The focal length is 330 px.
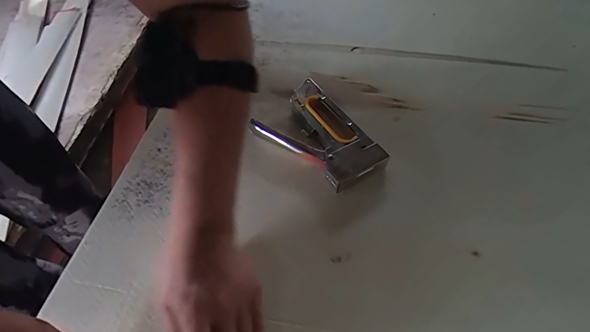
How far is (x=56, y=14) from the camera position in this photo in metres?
1.645

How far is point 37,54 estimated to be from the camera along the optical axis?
60.22 inches

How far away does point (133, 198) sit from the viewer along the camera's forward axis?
393 mm

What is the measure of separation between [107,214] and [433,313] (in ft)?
1.254

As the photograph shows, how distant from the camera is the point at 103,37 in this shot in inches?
61.46

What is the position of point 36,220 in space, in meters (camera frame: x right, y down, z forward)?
(-0.445, 0.094, 0.573)

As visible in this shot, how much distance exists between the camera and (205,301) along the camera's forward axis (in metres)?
0.269

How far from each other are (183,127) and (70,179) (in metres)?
0.391

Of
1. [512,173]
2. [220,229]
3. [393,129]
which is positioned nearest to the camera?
[220,229]

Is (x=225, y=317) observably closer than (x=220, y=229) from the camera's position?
Yes

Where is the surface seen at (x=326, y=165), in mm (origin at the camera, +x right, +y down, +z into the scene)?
(39, 0, 404)

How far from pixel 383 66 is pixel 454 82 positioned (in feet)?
0.389

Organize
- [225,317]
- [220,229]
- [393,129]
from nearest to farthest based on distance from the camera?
[225,317] → [220,229] → [393,129]

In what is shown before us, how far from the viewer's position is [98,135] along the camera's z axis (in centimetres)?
127.2

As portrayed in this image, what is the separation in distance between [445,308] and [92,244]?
0.391 meters

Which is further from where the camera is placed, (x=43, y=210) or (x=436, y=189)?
(x=43, y=210)

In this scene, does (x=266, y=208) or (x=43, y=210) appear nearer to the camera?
(x=266, y=208)

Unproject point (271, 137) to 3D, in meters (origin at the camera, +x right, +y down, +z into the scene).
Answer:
(-0.031, -0.038, 0.436)

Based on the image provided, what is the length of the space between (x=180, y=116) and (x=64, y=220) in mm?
451

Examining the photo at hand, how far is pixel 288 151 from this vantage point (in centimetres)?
43.1

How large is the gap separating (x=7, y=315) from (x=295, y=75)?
44.1 centimetres

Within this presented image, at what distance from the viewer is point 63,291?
321 millimetres

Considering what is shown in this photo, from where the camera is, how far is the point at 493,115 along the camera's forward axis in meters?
0.494
